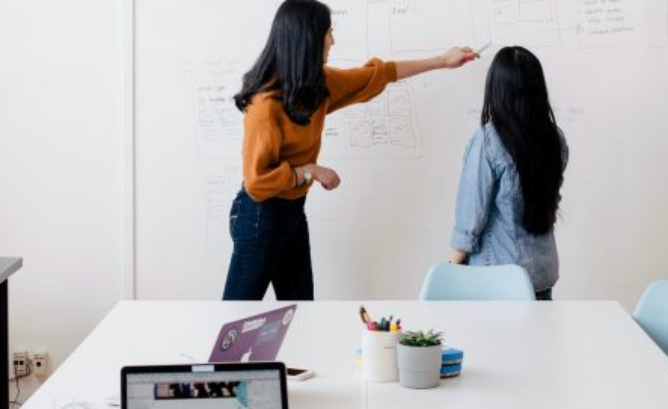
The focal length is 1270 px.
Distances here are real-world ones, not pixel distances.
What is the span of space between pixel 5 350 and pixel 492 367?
84.4 inches

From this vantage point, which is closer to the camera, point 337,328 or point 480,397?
point 480,397

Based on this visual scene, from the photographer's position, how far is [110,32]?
5.17 metres

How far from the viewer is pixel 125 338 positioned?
138 inches

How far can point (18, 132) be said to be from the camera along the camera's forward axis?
5.22m

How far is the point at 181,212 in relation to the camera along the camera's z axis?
204 inches

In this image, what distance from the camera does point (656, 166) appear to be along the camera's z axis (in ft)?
16.6

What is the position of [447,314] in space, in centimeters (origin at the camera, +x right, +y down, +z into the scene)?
(34, 33, 377)

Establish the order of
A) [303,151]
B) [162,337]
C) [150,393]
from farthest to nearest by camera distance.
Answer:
[303,151] → [162,337] → [150,393]

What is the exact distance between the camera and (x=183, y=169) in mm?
5173

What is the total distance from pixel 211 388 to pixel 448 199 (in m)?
2.71

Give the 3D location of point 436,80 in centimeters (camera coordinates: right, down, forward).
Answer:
(41, -49, 507)

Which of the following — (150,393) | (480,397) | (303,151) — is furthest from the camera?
(303,151)

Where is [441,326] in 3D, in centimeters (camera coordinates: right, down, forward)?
(30, 35, 360)

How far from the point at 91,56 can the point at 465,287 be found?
195 centimetres

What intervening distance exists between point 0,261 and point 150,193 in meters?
0.75

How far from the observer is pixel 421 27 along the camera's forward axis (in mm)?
5054

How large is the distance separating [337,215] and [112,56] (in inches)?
43.9

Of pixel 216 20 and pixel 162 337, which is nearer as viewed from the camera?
pixel 162 337

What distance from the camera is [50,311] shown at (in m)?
5.28

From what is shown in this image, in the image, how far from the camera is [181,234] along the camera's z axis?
205 inches

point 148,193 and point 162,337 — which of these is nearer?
point 162,337

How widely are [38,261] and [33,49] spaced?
0.87 metres
